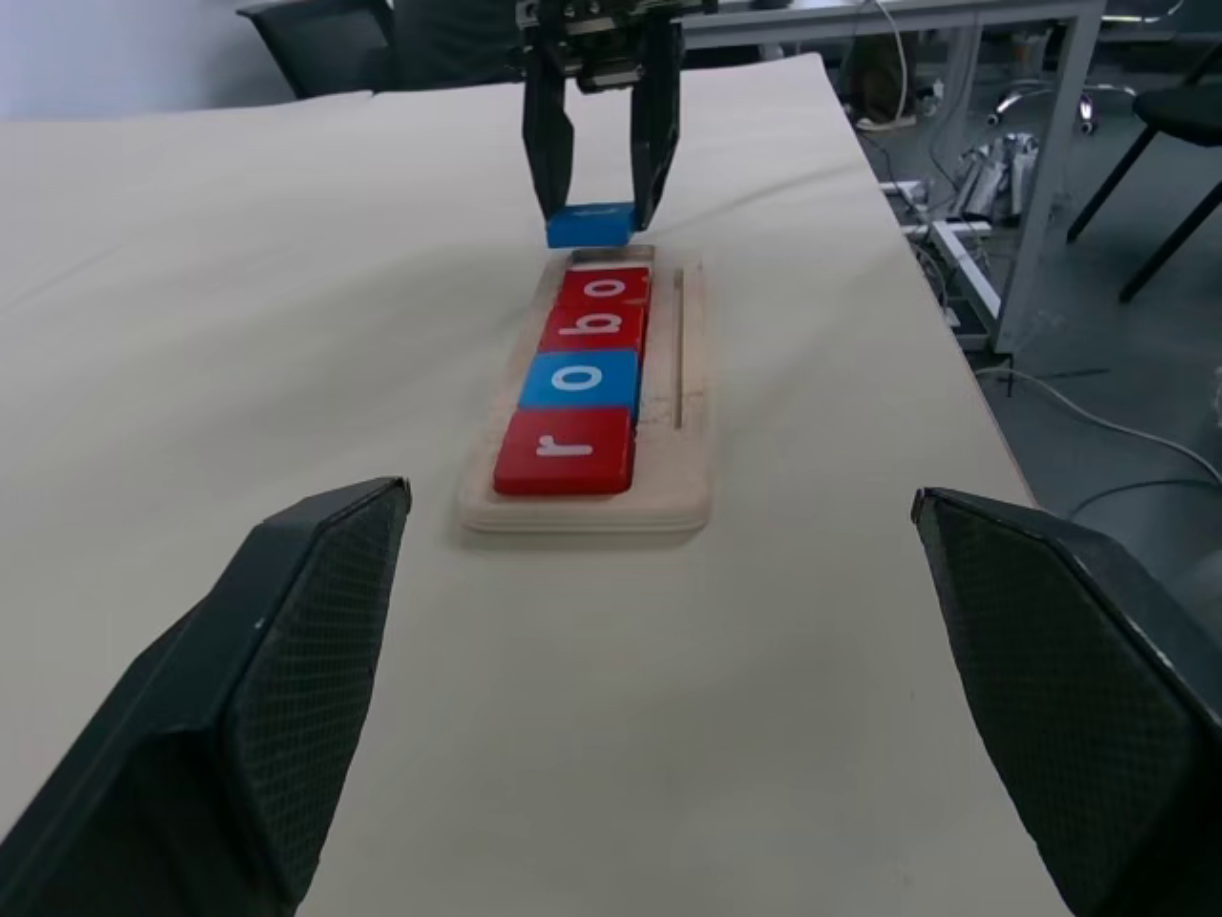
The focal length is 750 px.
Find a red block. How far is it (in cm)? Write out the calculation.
Position in the image: (558, 453)
Endpoints: (500, 453), (632, 451)
Size in the image = √((632 - 500)² + (453 - 451)²) = 132 px
Actual size ≈ 3.2 cm
Distance from the camera = focal length · actual size / size in the image = 750 · 3.2 / 132 = 18.2 cm
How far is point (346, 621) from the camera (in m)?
0.08
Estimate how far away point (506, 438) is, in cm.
19.1
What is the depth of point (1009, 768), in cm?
8.0
